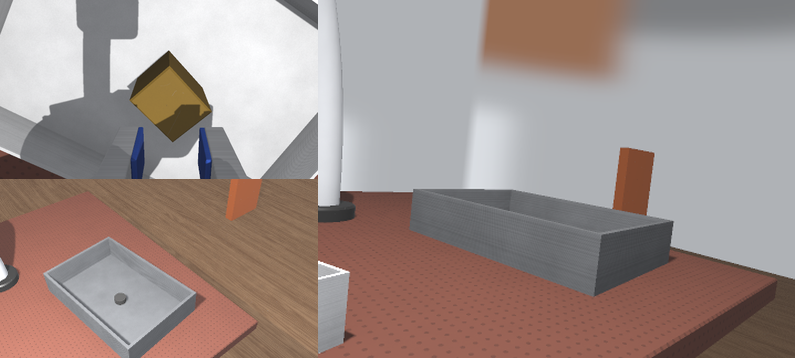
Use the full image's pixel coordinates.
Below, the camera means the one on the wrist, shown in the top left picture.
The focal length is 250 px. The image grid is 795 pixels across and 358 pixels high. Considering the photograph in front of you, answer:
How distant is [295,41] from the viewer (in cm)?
19.3

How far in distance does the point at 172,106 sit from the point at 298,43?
0.378 feet

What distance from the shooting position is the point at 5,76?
0.210m

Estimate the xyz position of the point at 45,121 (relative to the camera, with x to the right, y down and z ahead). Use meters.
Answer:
(-0.097, 0.027, 0.223)

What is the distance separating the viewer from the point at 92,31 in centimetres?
19.6

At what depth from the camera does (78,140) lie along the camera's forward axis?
0.229 metres

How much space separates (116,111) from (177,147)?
0.208ft

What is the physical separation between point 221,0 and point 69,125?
16.2 cm

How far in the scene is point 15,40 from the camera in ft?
0.655

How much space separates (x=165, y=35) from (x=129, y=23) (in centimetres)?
2.9

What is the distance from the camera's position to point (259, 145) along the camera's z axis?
226mm

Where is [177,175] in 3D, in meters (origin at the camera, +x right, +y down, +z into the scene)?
(0.018, 0.082, 0.240)

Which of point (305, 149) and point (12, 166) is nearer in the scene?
point (305, 149)

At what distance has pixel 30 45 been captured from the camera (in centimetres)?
20.1

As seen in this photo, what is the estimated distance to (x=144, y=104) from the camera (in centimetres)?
16.2
